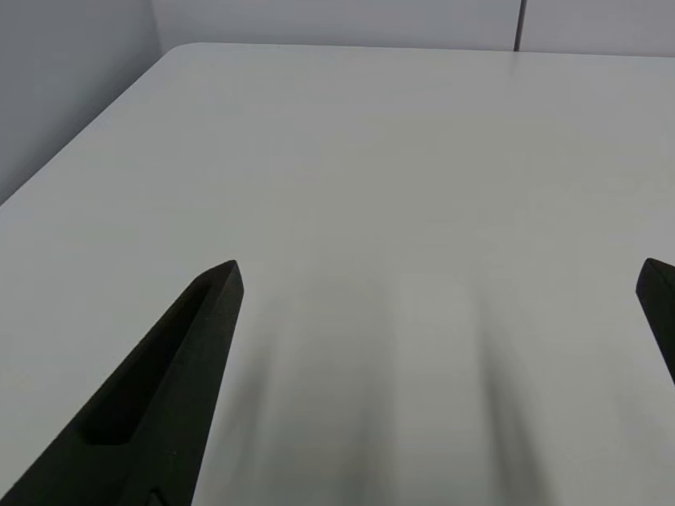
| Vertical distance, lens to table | 17.9 centimetres |
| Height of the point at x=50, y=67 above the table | 4.3 centimetres |
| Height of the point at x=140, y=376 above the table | 11.0 centimetres |
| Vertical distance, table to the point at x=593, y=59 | 0.0 centimetres |
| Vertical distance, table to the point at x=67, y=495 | 11.5 centimetres |
